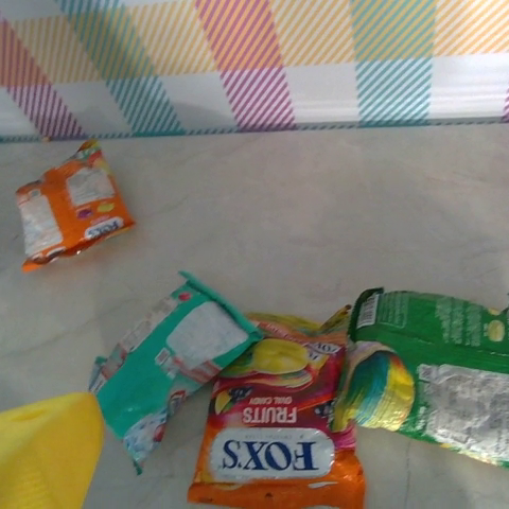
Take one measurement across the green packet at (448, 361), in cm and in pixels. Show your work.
True span ≈ 11.1 cm
Endpoints: (429, 441), (463, 301)
Span in the image = √((463 − 429)² + (441 − 301)²) = 144 px
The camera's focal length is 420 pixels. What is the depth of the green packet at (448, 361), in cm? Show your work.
Depth = focal length × true span / span in the image = 420 × 11.1 / 144 = 32.4 cm
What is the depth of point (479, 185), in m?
0.448
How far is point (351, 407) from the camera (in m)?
0.293
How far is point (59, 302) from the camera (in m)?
0.459
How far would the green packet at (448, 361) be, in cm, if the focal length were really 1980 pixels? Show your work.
Depth = focal length × true span / span in the image = 1980 × 11.1 / 144 = 152.6 cm
